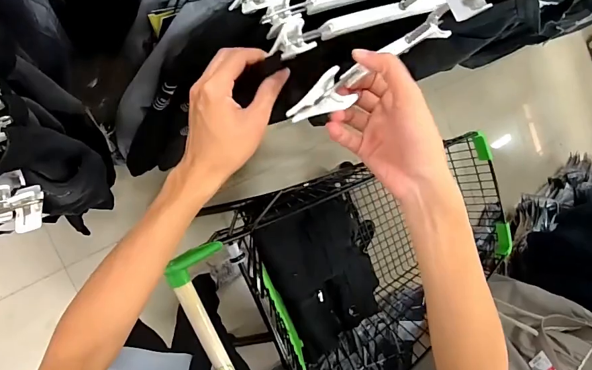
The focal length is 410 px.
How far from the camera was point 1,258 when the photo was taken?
117.0 cm

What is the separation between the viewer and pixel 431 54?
2.766 feet

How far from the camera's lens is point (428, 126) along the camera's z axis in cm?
31.6

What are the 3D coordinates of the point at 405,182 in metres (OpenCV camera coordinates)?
(0.095, -0.003, 0.345)

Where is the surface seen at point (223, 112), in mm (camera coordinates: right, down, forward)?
(-64, -66, 364)

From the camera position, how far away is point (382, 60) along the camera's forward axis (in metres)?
0.32

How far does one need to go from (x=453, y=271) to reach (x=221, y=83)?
264 millimetres

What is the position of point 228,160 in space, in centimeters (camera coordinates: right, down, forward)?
(-6.2, -2.3, 37.7)

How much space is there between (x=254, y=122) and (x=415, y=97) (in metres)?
0.15

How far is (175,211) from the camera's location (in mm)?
371

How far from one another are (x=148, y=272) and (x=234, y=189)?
1155mm

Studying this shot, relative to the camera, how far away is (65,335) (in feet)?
1.06

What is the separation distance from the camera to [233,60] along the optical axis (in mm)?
372

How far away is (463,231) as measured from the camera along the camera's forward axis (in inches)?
12.98

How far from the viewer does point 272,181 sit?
5.285ft
